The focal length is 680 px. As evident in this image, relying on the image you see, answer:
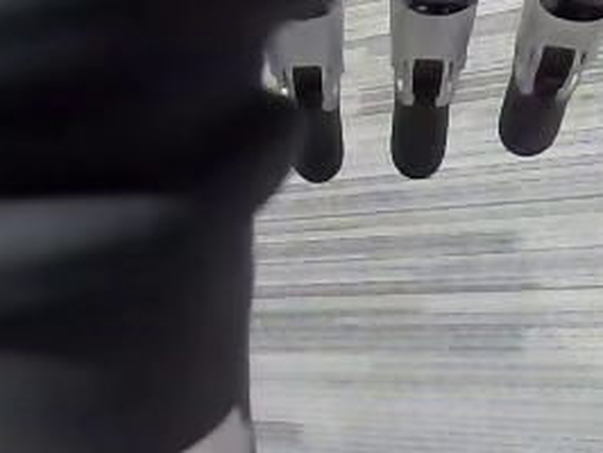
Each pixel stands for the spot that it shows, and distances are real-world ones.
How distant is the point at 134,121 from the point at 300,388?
0.740 meters

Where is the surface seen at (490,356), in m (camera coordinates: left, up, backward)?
(-0.189, -0.129, -0.661)

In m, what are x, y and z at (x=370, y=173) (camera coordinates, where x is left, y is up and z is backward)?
(-0.083, 0.062, -0.827)

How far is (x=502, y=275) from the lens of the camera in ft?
2.264

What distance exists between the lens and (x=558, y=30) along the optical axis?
118 millimetres

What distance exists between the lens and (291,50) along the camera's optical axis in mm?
138

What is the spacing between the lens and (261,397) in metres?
0.783

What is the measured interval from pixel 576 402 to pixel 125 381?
0.633 m

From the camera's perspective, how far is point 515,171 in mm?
729

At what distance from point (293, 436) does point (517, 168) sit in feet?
1.247

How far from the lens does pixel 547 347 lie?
2.090ft

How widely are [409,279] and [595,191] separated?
21.0cm

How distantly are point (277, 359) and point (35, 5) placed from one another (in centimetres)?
77.2

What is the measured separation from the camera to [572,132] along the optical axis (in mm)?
714

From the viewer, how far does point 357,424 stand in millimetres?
706

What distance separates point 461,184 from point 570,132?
0.124 meters

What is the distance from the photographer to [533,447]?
0.607 m

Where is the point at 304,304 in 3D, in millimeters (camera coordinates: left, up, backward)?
(-4, -93, -804)
